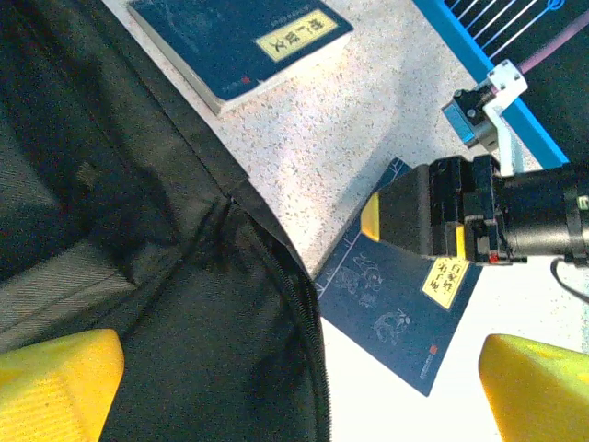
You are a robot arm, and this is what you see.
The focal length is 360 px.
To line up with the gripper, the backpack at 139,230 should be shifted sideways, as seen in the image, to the right.
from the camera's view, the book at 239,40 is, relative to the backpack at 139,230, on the right.
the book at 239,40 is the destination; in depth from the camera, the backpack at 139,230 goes farther
